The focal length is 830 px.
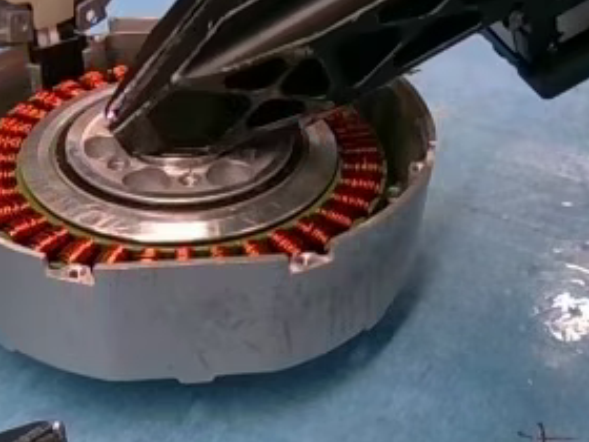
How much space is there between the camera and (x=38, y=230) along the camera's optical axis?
0.138 meters

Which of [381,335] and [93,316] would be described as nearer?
[93,316]

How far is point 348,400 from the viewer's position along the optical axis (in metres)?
0.150

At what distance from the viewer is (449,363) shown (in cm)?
16.0

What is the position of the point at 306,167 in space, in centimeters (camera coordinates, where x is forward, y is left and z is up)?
(15.5, -0.2, 0.9)

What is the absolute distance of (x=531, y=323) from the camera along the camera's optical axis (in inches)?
6.74

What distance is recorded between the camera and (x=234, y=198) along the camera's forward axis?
14.5 centimetres

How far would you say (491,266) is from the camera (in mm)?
185

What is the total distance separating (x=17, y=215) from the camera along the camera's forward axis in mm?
141

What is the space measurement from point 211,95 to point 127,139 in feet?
0.061

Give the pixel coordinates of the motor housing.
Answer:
(179, 247)

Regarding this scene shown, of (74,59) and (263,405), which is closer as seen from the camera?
(263,405)

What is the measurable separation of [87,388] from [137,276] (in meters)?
0.039

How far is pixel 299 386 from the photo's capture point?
15.2 cm

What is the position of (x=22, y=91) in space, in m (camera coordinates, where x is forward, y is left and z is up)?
(0.180, 0.058, 0.027)

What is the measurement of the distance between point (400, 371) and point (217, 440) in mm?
39

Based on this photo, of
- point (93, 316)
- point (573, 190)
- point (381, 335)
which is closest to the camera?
point (93, 316)

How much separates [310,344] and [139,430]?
0.034m
